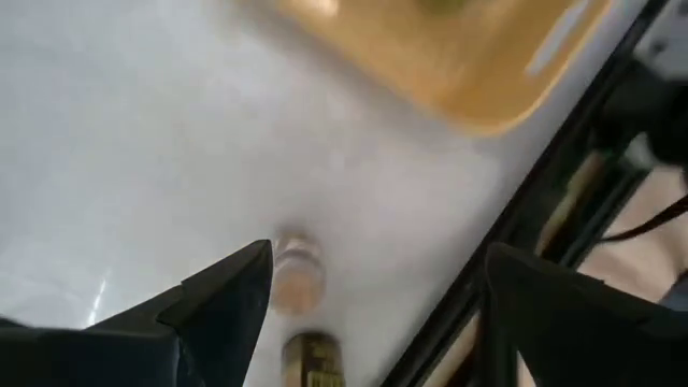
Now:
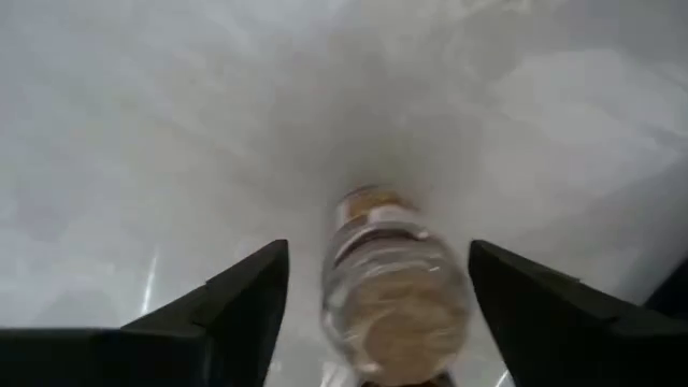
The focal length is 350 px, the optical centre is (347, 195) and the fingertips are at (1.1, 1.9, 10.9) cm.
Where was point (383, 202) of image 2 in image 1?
[296, 236]
